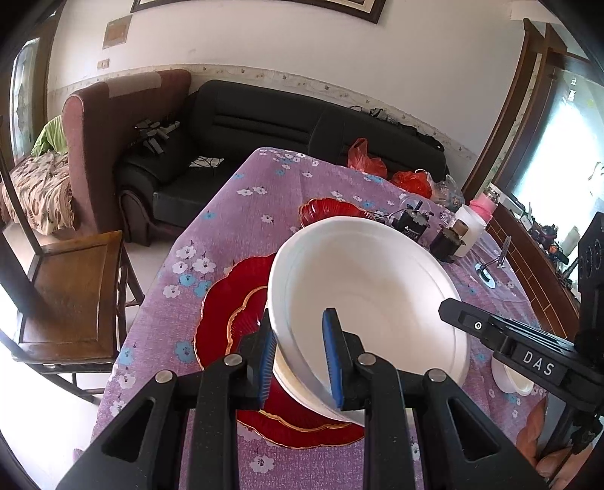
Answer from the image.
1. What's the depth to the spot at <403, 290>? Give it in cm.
Roughly 18.0 centimetres.
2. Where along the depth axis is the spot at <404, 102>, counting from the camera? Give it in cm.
128.2 centimetres or so.
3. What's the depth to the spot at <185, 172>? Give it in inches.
That's 42.5 inches.
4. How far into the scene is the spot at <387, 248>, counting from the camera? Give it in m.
About 0.180 metres.
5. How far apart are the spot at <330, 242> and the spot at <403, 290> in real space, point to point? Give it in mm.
~78 millimetres
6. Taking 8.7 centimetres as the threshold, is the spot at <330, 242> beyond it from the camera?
Yes
